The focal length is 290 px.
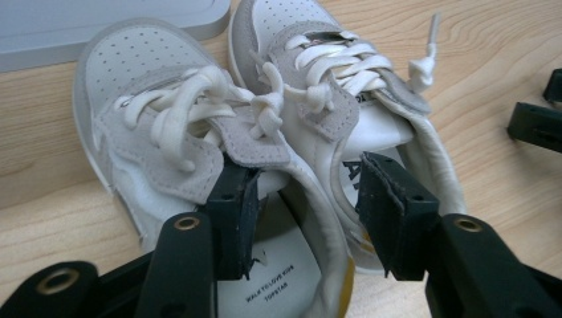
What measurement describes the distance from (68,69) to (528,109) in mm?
279

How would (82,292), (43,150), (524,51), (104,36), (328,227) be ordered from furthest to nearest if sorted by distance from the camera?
(524,51) > (43,150) > (104,36) > (328,227) > (82,292)

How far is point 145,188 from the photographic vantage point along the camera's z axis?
0.286ft

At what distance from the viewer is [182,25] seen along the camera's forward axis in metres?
0.163

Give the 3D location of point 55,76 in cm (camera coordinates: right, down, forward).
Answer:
(-11.9, -4.4, 14.9)

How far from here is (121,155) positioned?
0.291 feet

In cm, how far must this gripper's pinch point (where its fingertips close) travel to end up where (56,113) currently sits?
13.1

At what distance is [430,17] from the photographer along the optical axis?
0.223m

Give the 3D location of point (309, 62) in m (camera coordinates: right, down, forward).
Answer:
(0.010, -0.036, 0.107)

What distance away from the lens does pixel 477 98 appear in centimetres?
20.9

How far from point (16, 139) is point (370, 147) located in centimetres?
16.3

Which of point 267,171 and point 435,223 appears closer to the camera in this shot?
point 435,223

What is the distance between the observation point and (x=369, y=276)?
153 mm

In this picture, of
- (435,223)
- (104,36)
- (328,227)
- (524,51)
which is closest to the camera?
(435,223)

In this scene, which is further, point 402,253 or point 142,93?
point 142,93

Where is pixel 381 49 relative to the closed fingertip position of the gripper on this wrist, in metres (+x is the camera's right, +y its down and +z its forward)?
(0.061, -0.085, 0.089)

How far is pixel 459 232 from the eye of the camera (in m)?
0.065

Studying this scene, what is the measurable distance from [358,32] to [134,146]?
0.570ft

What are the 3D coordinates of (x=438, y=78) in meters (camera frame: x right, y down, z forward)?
(0.113, -0.058, 0.206)

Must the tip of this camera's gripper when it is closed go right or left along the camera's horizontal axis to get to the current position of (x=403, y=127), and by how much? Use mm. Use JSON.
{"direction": "right", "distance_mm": 37}

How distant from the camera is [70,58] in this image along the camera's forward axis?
15.1cm

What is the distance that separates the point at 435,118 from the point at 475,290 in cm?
16.8

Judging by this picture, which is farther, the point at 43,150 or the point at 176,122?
the point at 43,150

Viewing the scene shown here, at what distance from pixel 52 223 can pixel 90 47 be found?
3.18 inches

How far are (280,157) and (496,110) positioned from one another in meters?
0.202

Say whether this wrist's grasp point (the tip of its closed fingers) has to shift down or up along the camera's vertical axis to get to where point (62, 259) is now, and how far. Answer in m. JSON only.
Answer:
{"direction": "down", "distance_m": 0.037}

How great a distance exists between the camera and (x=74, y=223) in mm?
132
